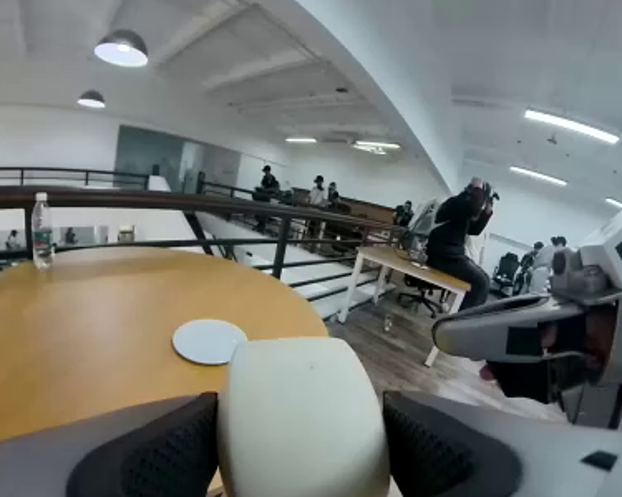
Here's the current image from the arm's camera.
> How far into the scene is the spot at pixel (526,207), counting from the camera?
531 cm
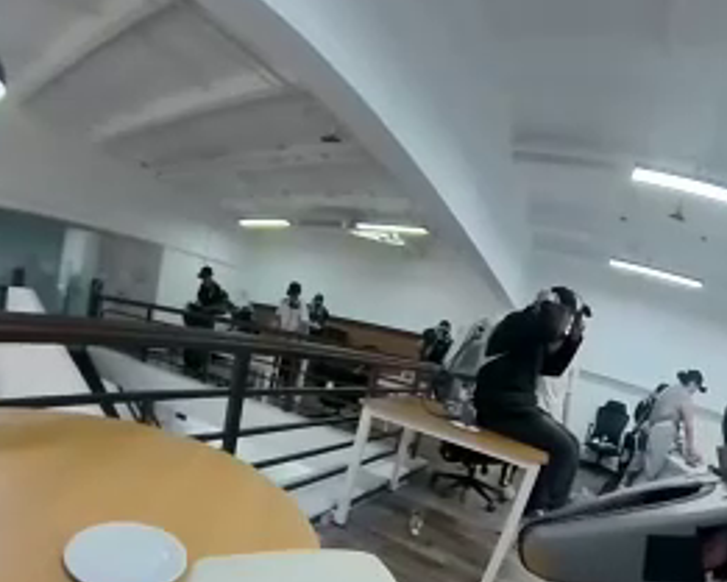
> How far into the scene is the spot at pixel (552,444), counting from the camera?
203 cm
